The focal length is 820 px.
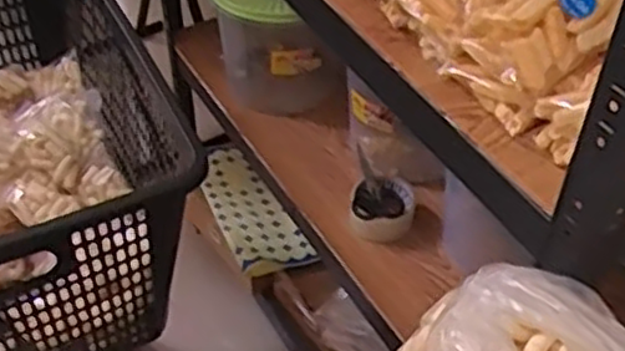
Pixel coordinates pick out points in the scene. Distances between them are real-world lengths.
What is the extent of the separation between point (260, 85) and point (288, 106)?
56 mm

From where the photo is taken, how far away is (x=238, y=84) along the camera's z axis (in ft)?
4.508

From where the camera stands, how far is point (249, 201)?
1.585 meters

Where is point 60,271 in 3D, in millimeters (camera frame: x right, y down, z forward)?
(-252, 96, 796)

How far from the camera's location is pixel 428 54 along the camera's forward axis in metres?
0.793

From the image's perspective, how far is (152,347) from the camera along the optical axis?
63.94 inches

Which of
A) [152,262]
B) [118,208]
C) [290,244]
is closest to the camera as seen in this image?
[118,208]

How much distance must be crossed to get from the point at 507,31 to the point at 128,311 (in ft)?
1.709

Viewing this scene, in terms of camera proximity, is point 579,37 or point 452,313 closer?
point 452,313

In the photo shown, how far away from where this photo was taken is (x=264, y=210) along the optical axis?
1574 mm

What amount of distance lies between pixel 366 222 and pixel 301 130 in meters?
0.206

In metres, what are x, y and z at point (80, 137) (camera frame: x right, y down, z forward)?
(-0.311, -0.050, 1.081)

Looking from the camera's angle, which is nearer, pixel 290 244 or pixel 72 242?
pixel 72 242

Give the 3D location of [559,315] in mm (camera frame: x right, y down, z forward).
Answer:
(141, 81, 477)

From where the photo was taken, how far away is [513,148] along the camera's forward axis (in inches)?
27.78

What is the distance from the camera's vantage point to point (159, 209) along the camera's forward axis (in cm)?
80.3

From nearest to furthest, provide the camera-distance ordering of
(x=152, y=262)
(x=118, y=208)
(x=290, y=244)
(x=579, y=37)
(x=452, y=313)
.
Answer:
(x=452, y=313) < (x=579, y=37) < (x=118, y=208) < (x=152, y=262) < (x=290, y=244)

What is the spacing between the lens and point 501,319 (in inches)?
19.16

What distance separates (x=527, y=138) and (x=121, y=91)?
24.25 inches

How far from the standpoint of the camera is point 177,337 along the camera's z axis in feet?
5.386

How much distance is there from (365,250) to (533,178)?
0.488 meters

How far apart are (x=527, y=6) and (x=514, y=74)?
0.054 metres
